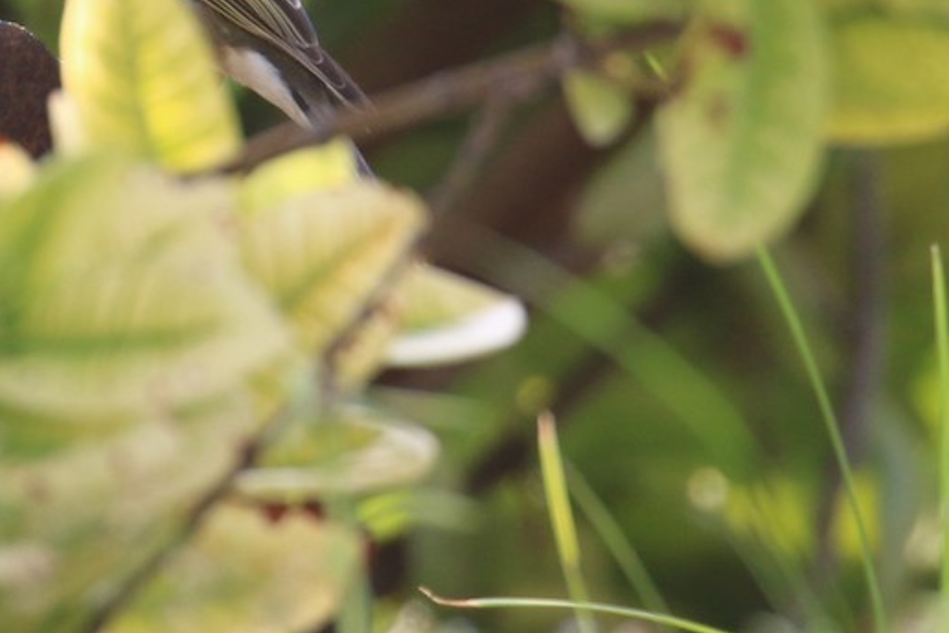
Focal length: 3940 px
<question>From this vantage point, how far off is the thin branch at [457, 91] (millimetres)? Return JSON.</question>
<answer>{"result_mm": 832}</answer>
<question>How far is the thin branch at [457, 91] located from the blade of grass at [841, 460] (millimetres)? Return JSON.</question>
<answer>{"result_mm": 372}</answer>
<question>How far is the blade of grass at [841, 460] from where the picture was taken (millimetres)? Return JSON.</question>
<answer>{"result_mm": 1161}</answer>
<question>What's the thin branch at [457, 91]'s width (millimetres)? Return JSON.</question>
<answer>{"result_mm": 9}</answer>
